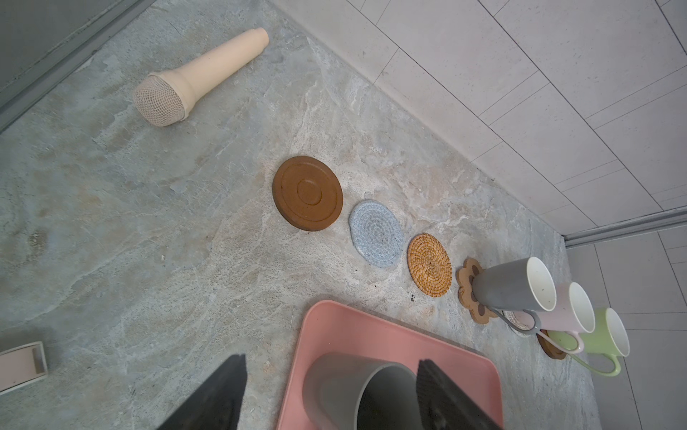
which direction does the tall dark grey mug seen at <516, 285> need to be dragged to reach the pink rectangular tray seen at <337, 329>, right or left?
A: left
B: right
A
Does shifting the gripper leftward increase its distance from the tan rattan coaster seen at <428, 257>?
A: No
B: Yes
B
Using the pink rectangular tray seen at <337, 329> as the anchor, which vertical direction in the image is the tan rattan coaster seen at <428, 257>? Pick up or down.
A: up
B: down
A
